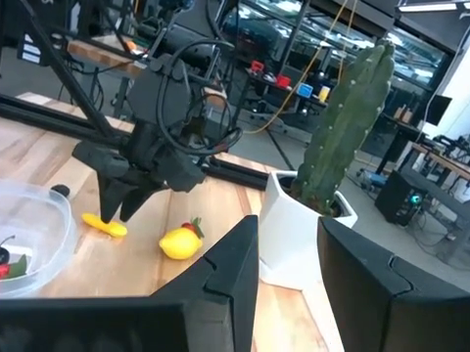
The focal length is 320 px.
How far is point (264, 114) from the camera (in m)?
4.657
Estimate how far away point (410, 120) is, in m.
4.496
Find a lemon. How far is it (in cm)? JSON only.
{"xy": [181, 242], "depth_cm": 42.9}
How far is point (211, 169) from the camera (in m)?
0.732
